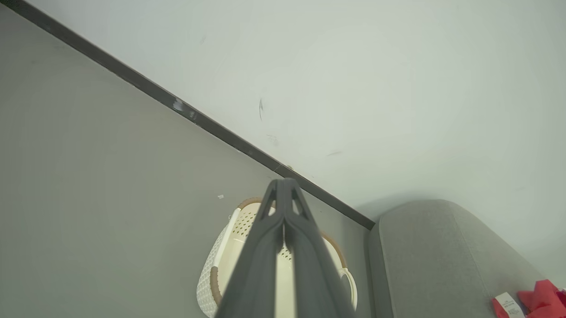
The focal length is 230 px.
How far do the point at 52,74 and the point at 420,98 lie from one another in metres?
0.823

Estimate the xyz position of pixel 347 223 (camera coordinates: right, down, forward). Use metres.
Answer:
(0.234, 0.233, 0.815)

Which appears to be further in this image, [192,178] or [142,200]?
[192,178]

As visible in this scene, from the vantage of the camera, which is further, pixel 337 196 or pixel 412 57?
pixel 337 196

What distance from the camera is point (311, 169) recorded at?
28.58 inches

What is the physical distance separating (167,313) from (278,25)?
570mm

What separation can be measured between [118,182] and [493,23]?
0.766 metres

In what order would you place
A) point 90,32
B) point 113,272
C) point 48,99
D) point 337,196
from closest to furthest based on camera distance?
point 113,272 < point 48,99 < point 90,32 < point 337,196

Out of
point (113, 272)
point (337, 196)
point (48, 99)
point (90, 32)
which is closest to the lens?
point (113, 272)

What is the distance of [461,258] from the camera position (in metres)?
0.501

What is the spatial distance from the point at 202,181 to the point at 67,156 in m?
0.262

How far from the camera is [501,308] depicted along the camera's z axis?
0.394 m

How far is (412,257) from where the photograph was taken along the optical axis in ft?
1.911

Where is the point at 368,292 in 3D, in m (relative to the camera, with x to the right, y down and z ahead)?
(0.258, 0.404, 0.678)

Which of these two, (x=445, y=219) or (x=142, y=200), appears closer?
(x=142, y=200)

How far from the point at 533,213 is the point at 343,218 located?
1.966 feet

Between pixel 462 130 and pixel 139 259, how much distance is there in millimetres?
747

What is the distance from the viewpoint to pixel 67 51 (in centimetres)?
53.0

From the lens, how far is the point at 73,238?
0.360 meters

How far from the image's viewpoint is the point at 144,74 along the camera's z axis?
59.3 centimetres

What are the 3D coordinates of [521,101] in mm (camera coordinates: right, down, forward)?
(523, -126, 457)

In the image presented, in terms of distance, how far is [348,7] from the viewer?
41.1 cm

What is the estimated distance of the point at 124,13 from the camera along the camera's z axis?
49.2cm
